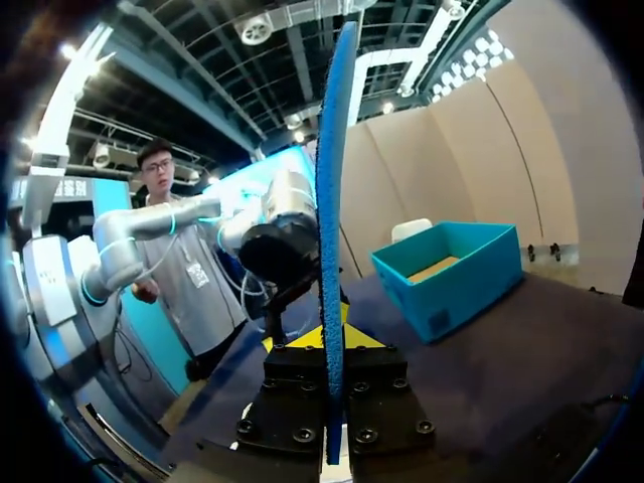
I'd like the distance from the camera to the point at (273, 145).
5.85 m

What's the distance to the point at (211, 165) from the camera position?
5.60 m

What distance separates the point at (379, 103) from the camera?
5.05 m

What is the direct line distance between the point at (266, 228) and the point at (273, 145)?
6.70 m

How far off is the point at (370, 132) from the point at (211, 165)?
5.90 m

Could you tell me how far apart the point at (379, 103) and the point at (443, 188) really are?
4.75 m

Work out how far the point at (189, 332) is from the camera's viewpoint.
0.72 m

